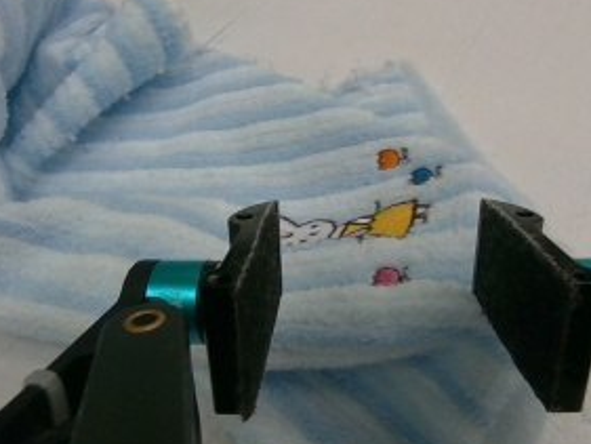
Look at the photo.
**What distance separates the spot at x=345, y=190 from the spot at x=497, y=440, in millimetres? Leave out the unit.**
105

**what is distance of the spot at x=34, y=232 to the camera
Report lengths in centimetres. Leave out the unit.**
18.1

